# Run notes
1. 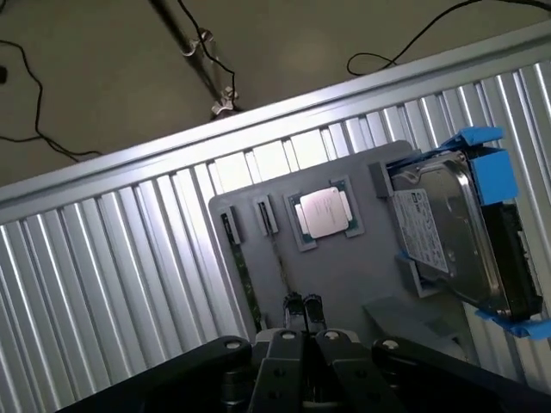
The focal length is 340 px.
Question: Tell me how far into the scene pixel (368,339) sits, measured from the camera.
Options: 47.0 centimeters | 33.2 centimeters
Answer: 33.2 centimeters

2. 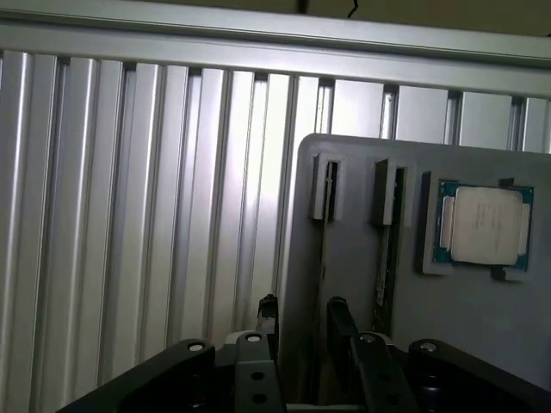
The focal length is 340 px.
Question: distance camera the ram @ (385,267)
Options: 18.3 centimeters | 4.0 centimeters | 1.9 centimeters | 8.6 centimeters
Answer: 18.3 centimeters

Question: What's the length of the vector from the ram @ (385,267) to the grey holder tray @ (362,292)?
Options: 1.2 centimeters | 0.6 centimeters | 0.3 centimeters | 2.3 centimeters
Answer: 2.3 centimeters

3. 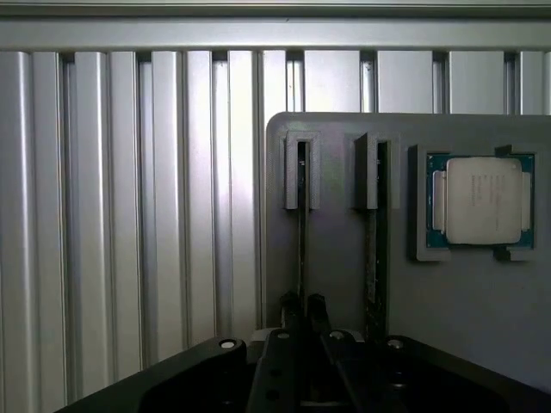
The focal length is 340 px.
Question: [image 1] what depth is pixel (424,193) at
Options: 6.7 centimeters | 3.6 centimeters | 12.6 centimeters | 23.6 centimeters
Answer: 23.6 centimeters

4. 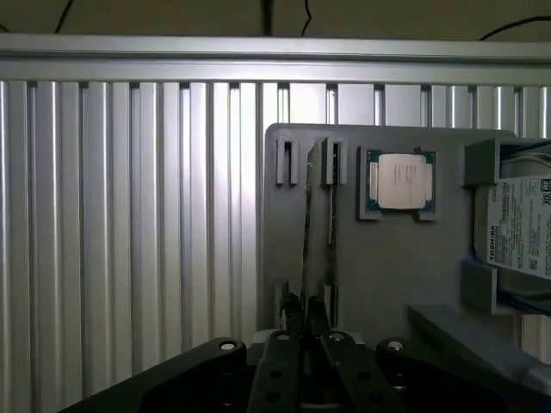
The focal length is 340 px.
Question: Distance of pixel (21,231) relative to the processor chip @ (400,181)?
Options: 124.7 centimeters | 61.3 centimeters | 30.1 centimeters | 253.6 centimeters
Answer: 30.1 centimeters

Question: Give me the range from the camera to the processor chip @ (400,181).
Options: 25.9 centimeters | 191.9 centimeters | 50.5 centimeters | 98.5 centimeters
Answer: 25.9 centimeters

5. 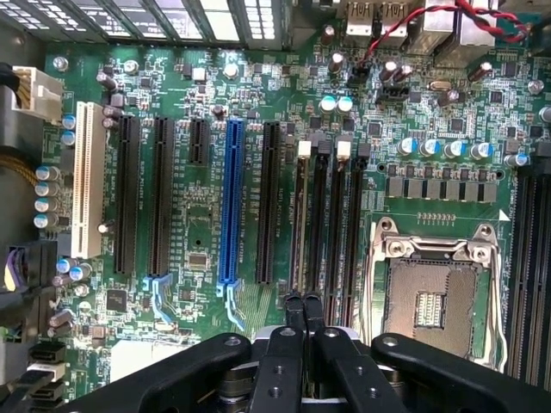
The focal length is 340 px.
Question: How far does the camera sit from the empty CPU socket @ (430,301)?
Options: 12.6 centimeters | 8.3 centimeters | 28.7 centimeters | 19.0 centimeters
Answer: 19.0 centimeters

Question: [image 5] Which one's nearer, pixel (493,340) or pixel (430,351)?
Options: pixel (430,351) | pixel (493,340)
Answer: pixel (430,351)

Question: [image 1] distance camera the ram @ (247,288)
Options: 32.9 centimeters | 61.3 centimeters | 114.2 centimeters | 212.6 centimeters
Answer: 32.9 centimeters

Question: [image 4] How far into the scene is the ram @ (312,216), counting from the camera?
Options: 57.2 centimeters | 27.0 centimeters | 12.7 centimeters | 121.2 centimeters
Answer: 27.0 centimeters

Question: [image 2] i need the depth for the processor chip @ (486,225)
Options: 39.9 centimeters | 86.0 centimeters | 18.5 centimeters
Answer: 18.5 centimeters

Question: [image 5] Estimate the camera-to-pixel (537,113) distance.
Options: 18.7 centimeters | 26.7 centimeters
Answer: 18.7 centimeters

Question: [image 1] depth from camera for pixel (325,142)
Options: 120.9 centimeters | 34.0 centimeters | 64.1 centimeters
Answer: 34.0 centimeters

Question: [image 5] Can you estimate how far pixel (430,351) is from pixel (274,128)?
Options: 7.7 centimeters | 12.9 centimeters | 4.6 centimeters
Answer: 12.9 centimeters

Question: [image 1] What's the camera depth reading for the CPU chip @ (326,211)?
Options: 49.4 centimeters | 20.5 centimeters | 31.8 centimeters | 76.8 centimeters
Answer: 31.8 centimeters

